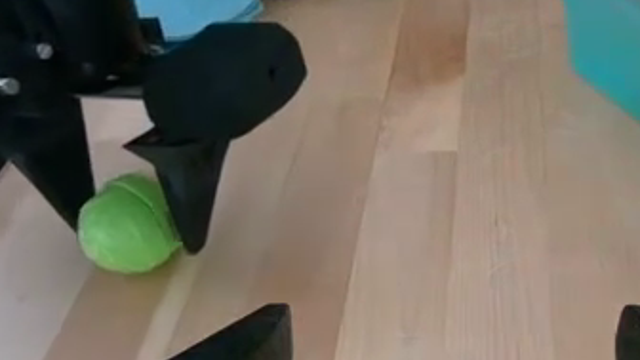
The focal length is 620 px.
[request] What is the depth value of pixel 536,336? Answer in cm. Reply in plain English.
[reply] In camera coordinates, pixel 536,336 has a depth of 24.5 centimetres.
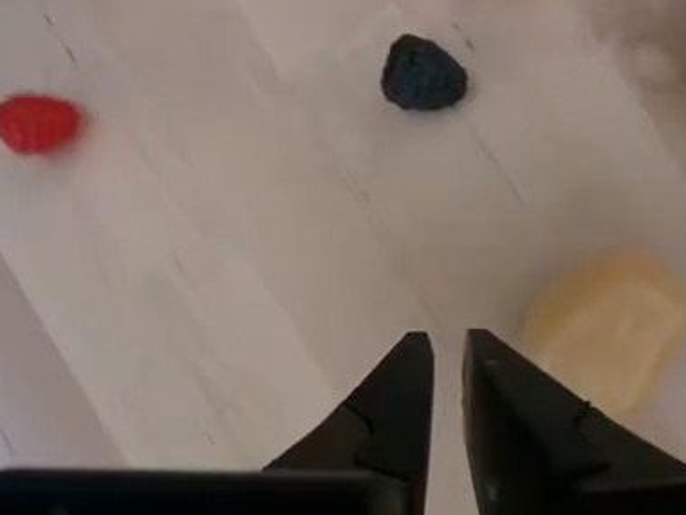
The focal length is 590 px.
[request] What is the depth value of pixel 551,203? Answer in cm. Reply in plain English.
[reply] In camera coordinates, pixel 551,203 has a depth of 17.7 centimetres.
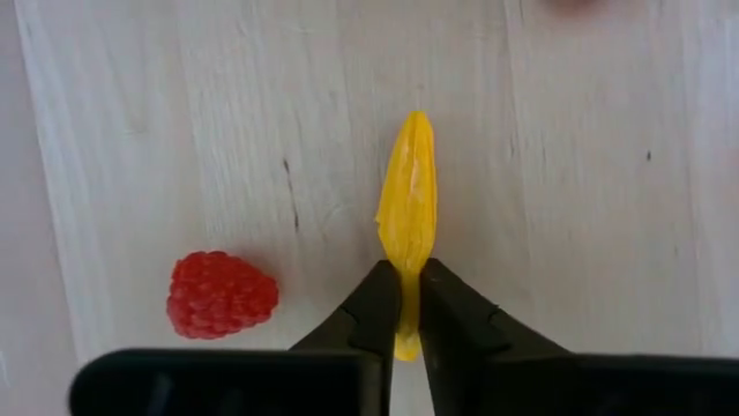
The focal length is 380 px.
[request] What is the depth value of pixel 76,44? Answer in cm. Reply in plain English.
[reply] In camera coordinates, pixel 76,44 has a depth of 10.0 centimetres.
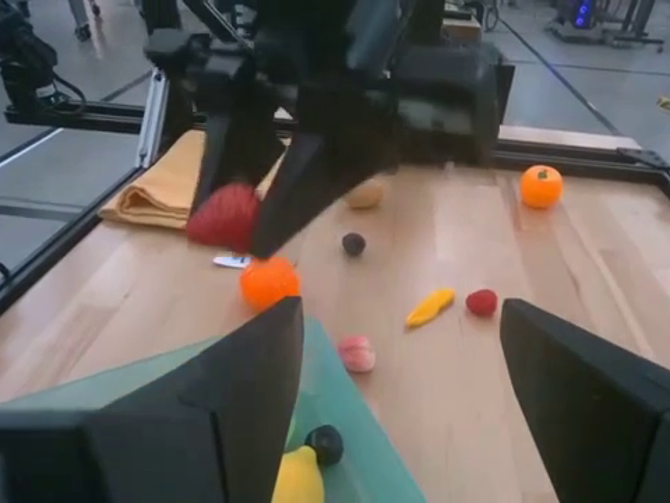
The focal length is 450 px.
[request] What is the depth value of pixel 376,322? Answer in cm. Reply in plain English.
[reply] In camera coordinates, pixel 376,322 has a depth of 39.8 centimetres.
